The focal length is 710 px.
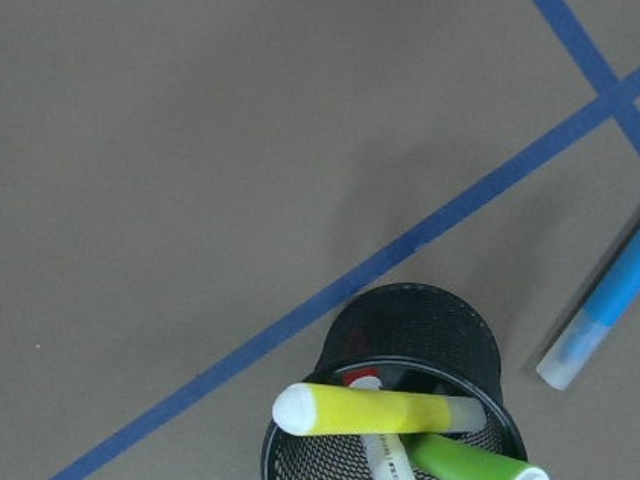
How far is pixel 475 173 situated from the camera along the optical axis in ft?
0.988

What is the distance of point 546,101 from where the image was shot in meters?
0.290

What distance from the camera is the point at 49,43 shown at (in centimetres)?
32.3

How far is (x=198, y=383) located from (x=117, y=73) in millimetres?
148

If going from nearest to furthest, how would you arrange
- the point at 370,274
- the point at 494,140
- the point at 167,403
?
the point at 494,140 < the point at 370,274 < the point at 167,403

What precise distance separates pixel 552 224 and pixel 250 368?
0.156 metres

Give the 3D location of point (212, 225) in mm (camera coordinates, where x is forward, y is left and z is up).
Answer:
(327, 49, 7)

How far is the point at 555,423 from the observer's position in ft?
1.043

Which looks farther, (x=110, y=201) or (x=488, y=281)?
(x=110, y=201)

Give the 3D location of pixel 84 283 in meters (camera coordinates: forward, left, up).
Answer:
(0.345, 0.112, -0.021)

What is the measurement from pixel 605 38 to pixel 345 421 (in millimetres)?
185

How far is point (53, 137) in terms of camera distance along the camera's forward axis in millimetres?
332

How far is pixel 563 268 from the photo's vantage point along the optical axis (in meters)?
0.303

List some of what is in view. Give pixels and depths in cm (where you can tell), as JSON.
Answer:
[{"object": "lime green highlighter", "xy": [470, 468], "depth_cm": 22.5}, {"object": "yellow highlighter", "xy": [373, 410], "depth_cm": 23.8}, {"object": "black mesh cup", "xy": [403, 333]}]

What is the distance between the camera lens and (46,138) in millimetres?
333

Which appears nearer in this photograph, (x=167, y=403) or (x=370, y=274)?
(x=370, y=274)

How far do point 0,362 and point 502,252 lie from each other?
251 millimetres

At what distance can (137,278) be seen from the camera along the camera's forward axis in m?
0.339
